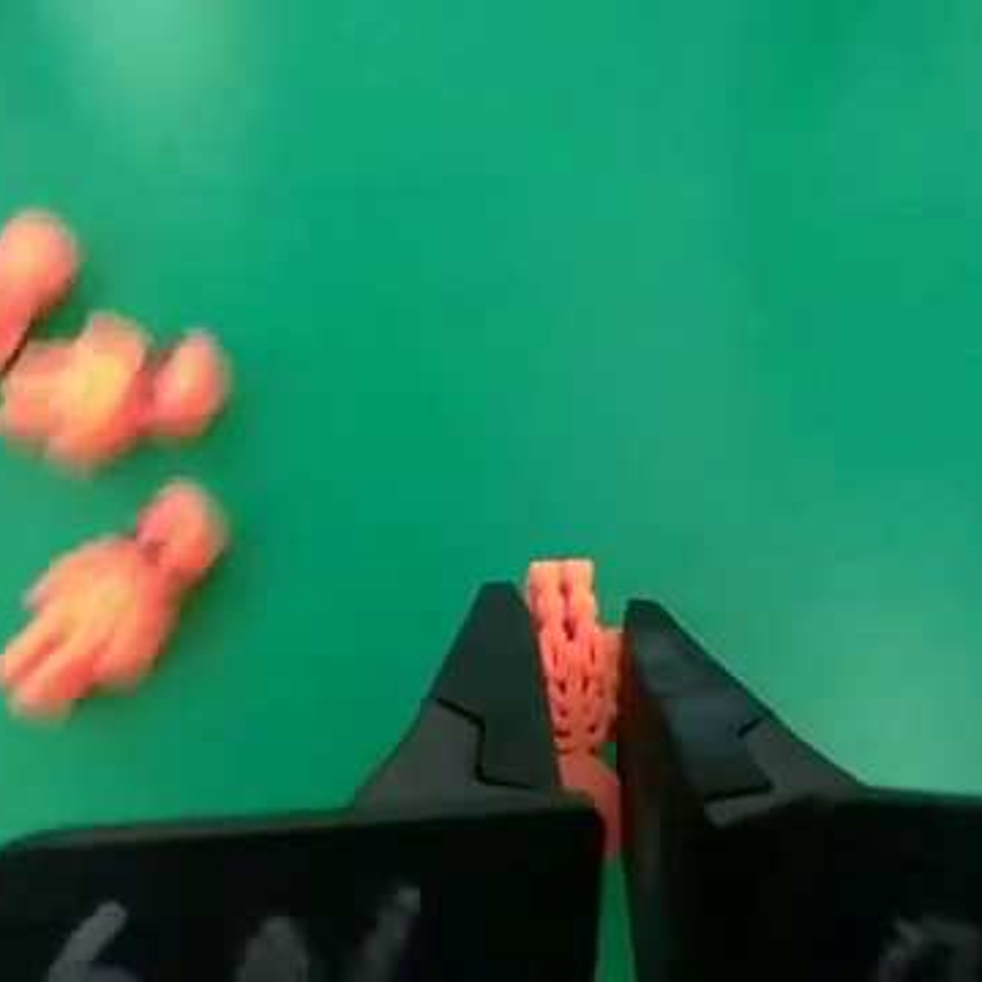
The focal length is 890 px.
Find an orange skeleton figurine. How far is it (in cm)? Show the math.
Pixel: (107, 598)
Edges: (20, 709), (205, 498)
Apparent span = sqrt((205 - 20)**2 + (709 - 498)**2) = 281 px
Actual span ~ 4.2 cm
Distance = focal length * actual span / apparent span = 890 * 4.2 / 281 = 13.3 cm
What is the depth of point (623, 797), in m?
0.09
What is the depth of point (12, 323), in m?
0.16
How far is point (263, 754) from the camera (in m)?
0.13
